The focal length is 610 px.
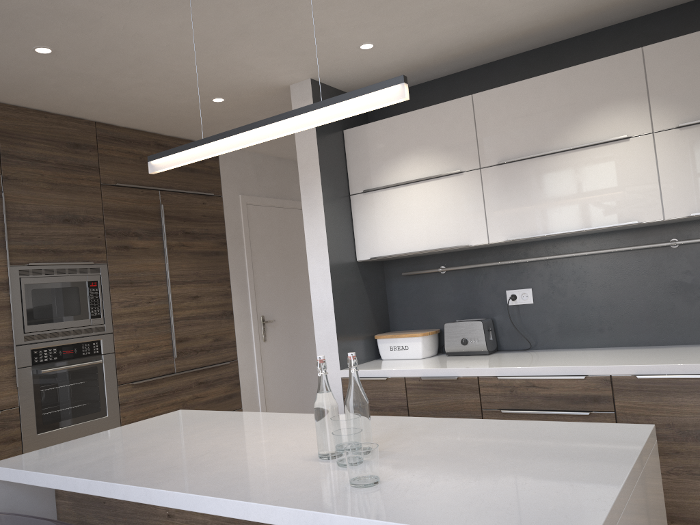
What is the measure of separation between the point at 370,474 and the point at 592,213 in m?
2.03

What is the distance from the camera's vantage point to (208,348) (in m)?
4.36

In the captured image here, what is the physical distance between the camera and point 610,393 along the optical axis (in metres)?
2.59

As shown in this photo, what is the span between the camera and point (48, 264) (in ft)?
11.2

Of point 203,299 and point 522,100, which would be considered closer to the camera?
point 522,100

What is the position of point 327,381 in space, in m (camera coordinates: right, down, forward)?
(-0.06, 0.32, 1.60)

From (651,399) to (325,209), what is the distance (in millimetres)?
1863

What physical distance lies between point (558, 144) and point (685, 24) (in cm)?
84

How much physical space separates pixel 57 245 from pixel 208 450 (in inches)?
86.8

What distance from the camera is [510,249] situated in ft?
11.2

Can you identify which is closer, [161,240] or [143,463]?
[143,463]

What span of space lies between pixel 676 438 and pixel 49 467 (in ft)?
7.59

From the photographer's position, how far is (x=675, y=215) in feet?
8.83

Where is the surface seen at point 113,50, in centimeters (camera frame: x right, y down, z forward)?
(-110, -98, 281)

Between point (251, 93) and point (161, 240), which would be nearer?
point (251, 93)

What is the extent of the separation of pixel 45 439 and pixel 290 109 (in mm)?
2431

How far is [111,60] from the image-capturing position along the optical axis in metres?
2.92

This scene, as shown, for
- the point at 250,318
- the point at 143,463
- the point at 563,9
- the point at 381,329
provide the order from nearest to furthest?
the point at 143,463, the point at 563,9, the point at 381,329, the point at 250,318

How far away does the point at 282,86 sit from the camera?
3.52 meters

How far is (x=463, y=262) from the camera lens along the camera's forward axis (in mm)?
3584

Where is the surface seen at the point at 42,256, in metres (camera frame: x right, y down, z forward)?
(-1.73, -0.04, 3.41)

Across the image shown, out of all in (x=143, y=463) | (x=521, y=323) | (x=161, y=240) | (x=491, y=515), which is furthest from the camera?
(x=161, y=240)

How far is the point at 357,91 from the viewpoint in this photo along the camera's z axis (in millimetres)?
1606
